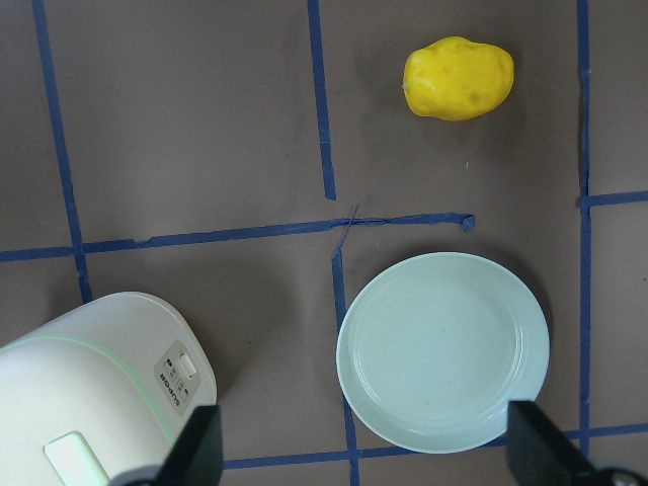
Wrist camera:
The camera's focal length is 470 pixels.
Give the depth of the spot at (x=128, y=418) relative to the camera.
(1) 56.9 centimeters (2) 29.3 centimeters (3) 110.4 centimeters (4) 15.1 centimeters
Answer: (2)
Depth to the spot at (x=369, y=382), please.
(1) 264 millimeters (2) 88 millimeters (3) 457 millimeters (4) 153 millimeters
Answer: (3)
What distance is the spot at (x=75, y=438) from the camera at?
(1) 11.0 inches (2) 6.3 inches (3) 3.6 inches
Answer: (1)
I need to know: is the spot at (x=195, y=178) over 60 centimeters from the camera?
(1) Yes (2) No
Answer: (2)
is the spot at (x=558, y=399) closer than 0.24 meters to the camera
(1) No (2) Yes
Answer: (1)
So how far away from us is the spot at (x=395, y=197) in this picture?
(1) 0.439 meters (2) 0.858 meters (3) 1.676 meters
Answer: (1)
